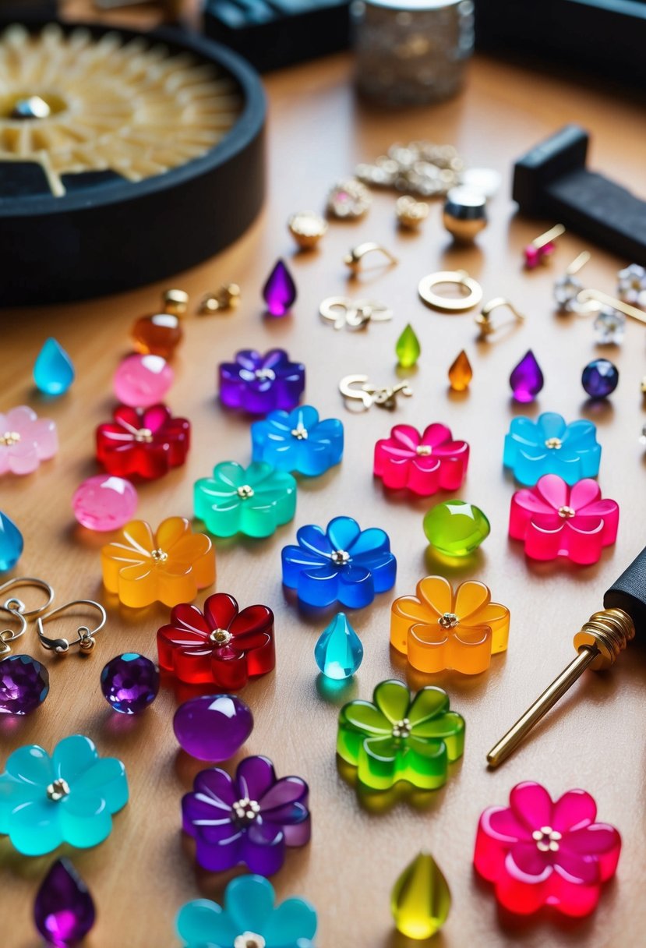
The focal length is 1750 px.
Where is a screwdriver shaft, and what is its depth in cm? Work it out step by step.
Pixel: (541, 705)
Endpoints: (488, 765), (594, 646)
Size in pixels = sqrt((594 - 488)**2 + (765 - 646)**2) = 159 px
Actual size ~ 2.5 cm
Depth = focal length * actual size / size in pixels = 1750 * 2.5 / 159 = 27.5 cm
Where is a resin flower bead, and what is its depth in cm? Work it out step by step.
Pixel: (545, 851)
Endpoints: (478, 836), (615, 867)
Size in pixels = sqrt((615 - 478)**2 + (867 - 836)**2) = 140 px
Actual size ~ 2.1 cm
Depth = focal length * actual size / size in pixels = 1750 * 2.1 / 140 = 26.2 cm
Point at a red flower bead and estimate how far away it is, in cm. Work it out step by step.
Pixel: (218, 643)
Endpoints: (157, 645), (273, 640)
Size in pixels = sqrt((273 - 157)**2 + (645 - 640)**2) = 116 px
Actual size ~ 1.9 cm
Depth = focal length * actual size / size in pixels = 1750 * 1.9 / 116 = 28.7 cm
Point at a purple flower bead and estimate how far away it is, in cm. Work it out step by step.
Pixel: (246, 816)
Endpoints: (183, 825), (308, 810)
Size in pixels = sqrt((308 - 183)**2 + (825 - 810)**2) = 126 px
Actual size ~ 1.9 cm
Depth = focal length * actual size / size in pixels = 1750 * 1.9 / 126 = 26.4 cm
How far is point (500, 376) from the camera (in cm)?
35.8
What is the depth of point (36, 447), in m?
0.330
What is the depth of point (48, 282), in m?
0.371
